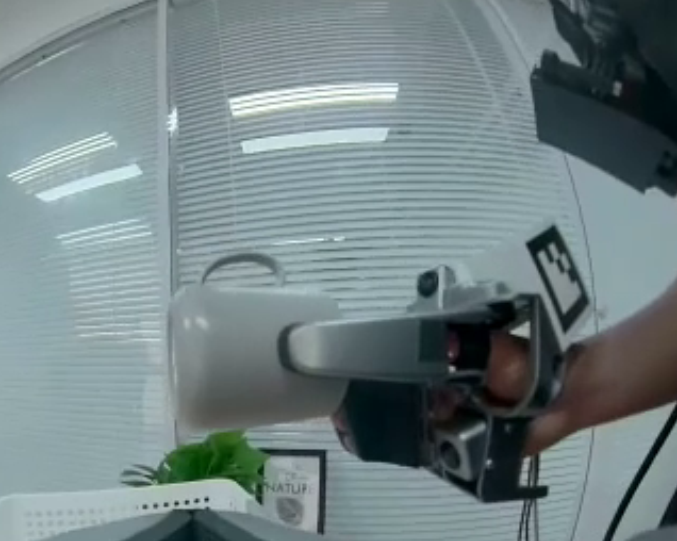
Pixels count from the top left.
(1) Between the spot at (494, 350) and the spot at (67, 233), which is further from where the shot was taken?
Solution: the spot at (67, 233)
(2) Camera-to-cup at (245, 356) range in cm? No need to be exact.
Solution: about 14 cm
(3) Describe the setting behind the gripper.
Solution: It is an indoor space with large glass panels, closed blinds and reflections of ceiling lights.
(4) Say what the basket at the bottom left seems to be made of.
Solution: It seems to be made of white plastic.
(5) In this image, is the spot at (84, 277) over 30 cm away from the camera?
Solution: yes
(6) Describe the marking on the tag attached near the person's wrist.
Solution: It has a black-and-white square pattern, like a fiducial marker.
(7) I'd like the distance from the camera to the spot at (326, 84). Answer in cm. No need to be exact.
Solution: about 93 cm
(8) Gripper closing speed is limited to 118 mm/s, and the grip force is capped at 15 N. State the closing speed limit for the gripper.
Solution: 118 mm/s
